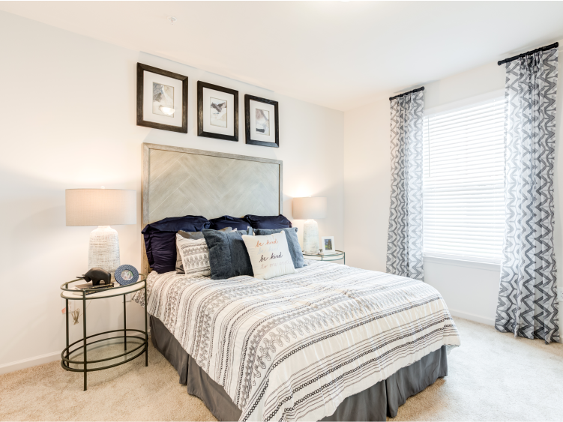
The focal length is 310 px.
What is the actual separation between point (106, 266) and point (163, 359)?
2.87 ft

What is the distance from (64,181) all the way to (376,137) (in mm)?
3644

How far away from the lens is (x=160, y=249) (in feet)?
8.98

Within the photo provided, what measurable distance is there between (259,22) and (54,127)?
6.10 ft

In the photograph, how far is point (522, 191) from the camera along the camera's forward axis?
2891 millimetres

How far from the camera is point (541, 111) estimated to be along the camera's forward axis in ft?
9.17

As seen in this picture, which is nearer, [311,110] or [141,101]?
[141,101]

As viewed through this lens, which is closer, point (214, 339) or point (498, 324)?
point (214, 339)

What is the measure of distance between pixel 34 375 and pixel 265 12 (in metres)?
3.19

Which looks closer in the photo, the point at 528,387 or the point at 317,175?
the point at 528,387

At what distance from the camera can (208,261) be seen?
2.56 meters

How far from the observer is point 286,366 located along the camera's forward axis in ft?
4.39

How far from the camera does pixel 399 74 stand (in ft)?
11.2

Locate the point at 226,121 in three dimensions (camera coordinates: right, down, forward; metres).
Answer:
(-0.61, -1.00, 3.44)

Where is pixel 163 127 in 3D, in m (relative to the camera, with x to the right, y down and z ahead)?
(-1.15, -0.82, 3.02)

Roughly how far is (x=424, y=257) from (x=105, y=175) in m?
3.58

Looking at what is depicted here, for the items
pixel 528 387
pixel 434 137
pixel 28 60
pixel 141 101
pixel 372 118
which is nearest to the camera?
pixel 528 387

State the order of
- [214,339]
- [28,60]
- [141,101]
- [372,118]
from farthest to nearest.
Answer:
[372,118] → [141,101] → [28,60] → [214,339]

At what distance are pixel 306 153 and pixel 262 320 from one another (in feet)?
10.2

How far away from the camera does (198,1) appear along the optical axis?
2.19 meters

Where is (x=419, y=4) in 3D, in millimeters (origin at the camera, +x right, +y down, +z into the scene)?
(1005, -1500, 2210)

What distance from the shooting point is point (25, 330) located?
241 cm

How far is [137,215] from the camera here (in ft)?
9.51
